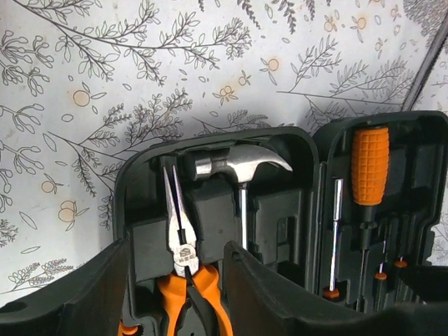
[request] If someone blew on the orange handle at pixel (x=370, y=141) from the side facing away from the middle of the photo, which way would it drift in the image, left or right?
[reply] Left.
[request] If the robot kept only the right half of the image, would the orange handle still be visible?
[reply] Yes.
